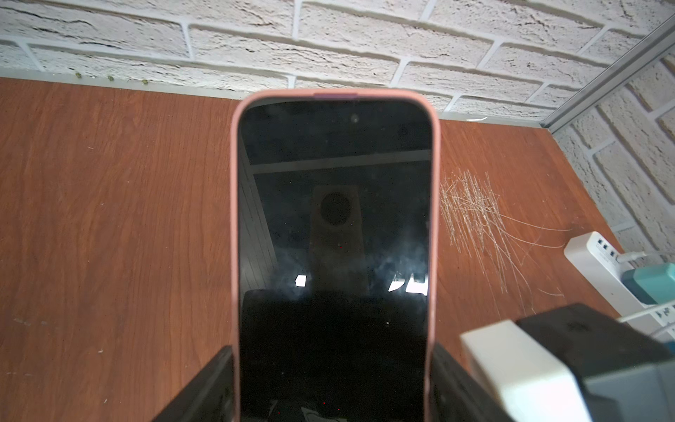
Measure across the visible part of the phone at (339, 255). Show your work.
True span ≈ 7.6 cm
Edge pixels: (233, 255), (436, 255)
Span in pixels = 436 - 233 = 203 px
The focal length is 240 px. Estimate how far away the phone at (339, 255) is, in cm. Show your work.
Distance from the camera = focal length * true span / span in pixels = 240 * 7.6 / 203 = 9.0 cm
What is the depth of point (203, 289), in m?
0.235
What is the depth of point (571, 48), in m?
0.389
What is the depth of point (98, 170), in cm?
25.6
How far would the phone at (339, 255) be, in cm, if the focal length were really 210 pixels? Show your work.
Distance from the camera = focal length * true span / span in pixels = 210 * 7.6 / 203 = 7.9 cm
